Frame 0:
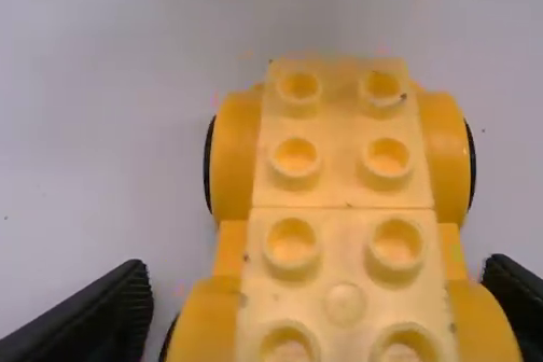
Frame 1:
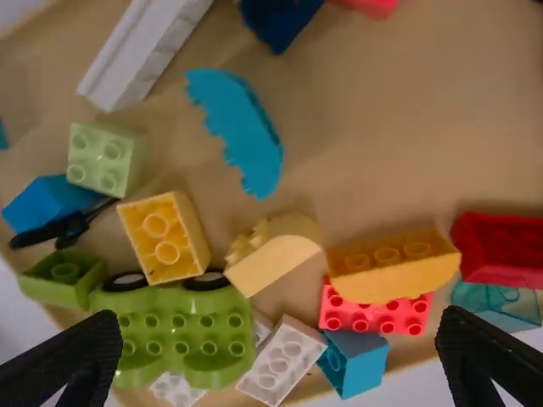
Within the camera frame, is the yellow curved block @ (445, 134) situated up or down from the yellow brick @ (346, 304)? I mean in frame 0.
up
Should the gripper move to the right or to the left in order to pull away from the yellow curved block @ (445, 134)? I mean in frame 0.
left
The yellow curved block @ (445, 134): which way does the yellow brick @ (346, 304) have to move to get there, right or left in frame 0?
right
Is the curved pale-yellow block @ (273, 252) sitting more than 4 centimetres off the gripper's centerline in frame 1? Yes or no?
no
